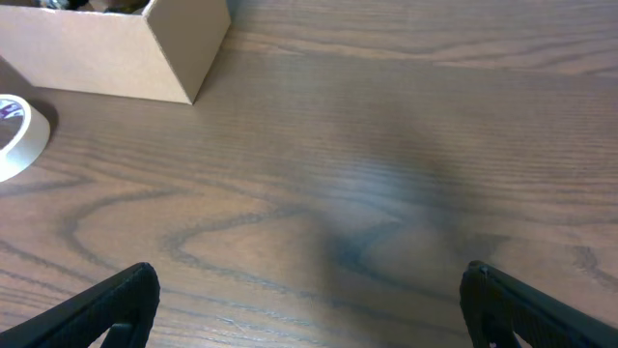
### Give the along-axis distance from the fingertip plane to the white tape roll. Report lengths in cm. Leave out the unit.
19.5

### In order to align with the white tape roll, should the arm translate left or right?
left

